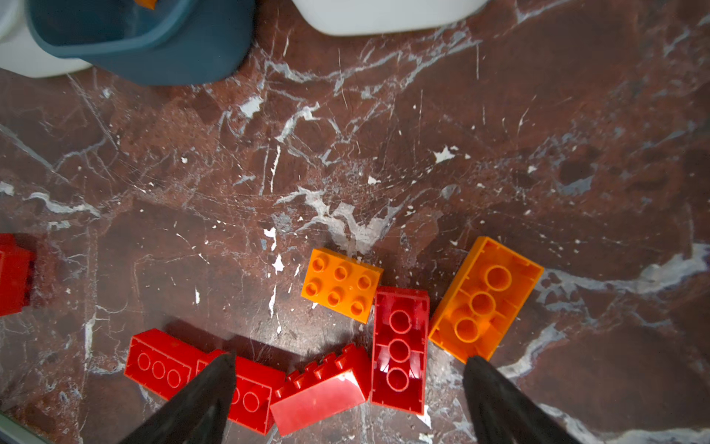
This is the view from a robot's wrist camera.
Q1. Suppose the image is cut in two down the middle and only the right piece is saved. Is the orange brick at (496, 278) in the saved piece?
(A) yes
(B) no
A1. (A) yes

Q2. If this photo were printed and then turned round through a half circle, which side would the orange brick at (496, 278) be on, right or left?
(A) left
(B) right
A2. (A) left

